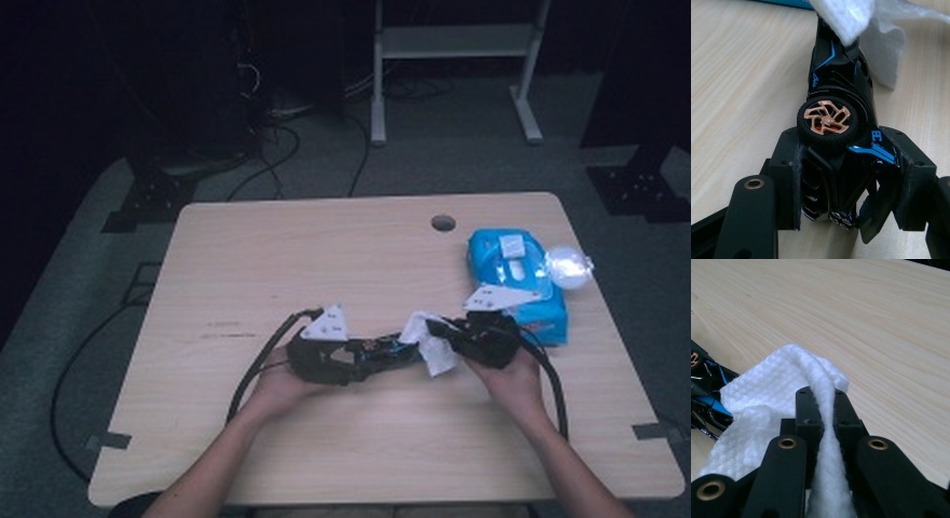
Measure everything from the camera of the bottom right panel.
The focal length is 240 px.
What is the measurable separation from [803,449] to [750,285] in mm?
357

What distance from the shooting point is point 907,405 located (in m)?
0.207

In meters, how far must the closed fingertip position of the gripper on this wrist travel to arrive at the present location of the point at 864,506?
0.059

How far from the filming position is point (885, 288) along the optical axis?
0.347m

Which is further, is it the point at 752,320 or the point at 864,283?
the point at 864,283

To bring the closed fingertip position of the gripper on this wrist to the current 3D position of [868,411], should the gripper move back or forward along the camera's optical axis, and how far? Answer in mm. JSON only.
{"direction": "forward", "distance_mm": 89}

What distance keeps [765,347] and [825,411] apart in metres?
0.188

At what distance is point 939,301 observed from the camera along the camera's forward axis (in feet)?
1.057

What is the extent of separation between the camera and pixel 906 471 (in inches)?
2.33

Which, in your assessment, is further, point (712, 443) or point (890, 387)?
point (890, 387)

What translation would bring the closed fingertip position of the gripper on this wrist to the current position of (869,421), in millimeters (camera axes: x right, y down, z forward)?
(42, 20, 82)

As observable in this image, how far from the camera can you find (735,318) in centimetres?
29.4

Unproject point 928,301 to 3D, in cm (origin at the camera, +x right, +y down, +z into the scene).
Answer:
(13.9, -11.4, 32.2)

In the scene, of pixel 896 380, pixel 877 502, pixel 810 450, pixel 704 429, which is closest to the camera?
pixel 877 502

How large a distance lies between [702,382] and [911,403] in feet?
0.550

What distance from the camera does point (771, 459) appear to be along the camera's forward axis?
61 millimetres

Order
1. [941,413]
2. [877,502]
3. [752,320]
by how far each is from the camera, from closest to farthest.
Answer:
[877,502]
[941,413]
[752,320]

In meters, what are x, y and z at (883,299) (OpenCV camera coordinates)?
(0.084, -0.120, 0.326)

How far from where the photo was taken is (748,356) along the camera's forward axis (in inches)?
9.67

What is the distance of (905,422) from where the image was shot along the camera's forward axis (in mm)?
196

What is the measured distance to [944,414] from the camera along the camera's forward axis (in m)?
0.201

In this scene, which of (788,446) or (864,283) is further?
(864,283)

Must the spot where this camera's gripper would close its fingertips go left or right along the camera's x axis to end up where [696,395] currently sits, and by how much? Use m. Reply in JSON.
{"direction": "left", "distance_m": 0.077}

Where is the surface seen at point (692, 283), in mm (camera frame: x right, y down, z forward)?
(-211, -174, 365)

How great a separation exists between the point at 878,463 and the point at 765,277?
1.268ft

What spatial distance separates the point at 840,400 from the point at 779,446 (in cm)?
3.3

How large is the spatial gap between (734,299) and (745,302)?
21mm
